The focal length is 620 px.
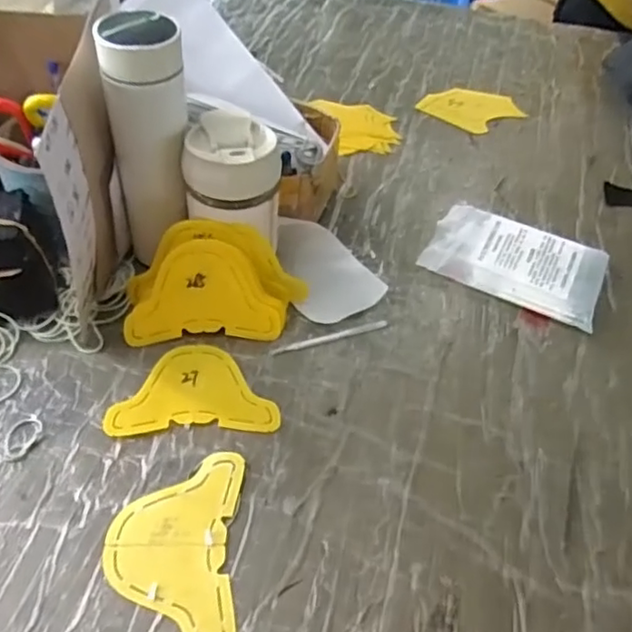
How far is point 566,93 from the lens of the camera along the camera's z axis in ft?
2.862

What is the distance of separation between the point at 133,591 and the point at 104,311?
0.256 metres

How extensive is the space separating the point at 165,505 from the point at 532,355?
0.343 m

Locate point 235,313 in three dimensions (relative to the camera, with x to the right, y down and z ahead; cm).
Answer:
(-7.2, -0.2, 55.3)

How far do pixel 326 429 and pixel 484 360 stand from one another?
16.3 centimetres

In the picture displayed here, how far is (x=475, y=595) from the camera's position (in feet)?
1.390

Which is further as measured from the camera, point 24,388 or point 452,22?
point 452,22

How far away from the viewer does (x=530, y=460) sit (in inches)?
19.50

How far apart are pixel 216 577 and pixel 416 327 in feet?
0.932

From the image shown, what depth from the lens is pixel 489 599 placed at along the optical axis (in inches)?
16.60

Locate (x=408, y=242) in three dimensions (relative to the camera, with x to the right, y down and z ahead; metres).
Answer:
(0.098, -0.078, 0.658)

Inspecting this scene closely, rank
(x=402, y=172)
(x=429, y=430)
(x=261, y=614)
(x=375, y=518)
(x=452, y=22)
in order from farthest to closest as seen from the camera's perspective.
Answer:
(x=452, y=22) > (x=402, y=172) > (x=429, y=430) > (x=375, y=518) > (x=261, y=614)

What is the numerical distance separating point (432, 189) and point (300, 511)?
0.422m

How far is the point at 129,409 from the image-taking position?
1.649ft

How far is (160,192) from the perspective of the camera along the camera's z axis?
540 millimetres

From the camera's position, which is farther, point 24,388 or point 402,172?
point 402,172

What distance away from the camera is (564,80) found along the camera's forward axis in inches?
35.15

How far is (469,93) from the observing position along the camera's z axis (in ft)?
2.780

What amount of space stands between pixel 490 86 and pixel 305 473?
65.0 cm

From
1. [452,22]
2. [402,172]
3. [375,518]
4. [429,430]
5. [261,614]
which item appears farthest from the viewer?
[452,22]

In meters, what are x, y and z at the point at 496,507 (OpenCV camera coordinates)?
(0.137, 0.145, 0.468)

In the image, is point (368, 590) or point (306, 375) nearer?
point (368, 590)

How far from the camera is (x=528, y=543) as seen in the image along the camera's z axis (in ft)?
1.474
